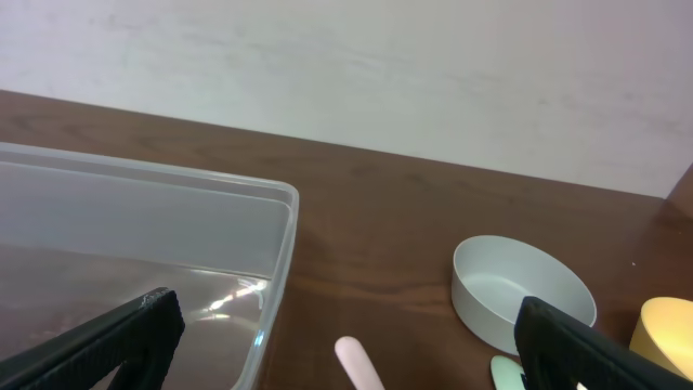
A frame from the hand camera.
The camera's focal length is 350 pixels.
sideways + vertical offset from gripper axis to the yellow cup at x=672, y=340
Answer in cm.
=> right 29.9 cm; down 18.3 cm
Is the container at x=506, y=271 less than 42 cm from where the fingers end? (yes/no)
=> yes
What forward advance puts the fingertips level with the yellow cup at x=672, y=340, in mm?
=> 164 mm
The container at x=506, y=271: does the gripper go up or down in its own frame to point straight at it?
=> down
